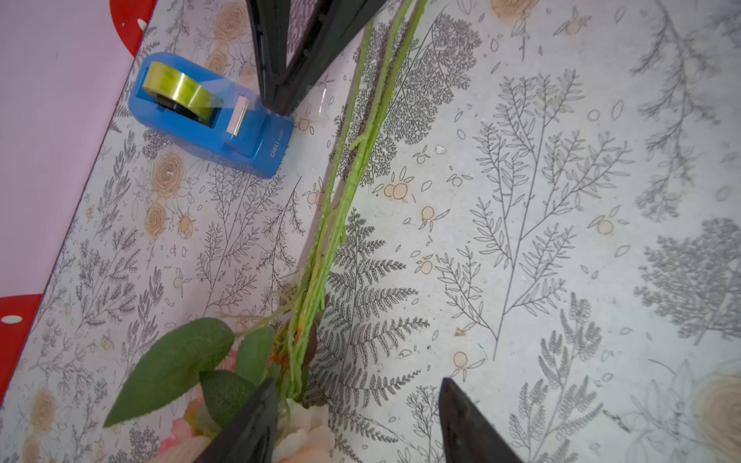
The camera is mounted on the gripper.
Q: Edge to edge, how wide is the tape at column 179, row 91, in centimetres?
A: A gripper closing on the tape at column 179, row 91 needs an opening of about 2.5 cm.
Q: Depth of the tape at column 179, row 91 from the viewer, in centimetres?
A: The tape at column 179, row 91 is at a depth of 17.5 cm.
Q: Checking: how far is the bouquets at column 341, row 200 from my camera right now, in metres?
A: From the viewpoint of this photo, the bouquets at column 341, row 200 is 0.171 m away.
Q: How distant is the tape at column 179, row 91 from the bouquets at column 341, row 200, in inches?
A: Straight-line distance, the bouquets at column 341, row 200 to the tape at column 179, row 91: 5.1 in.
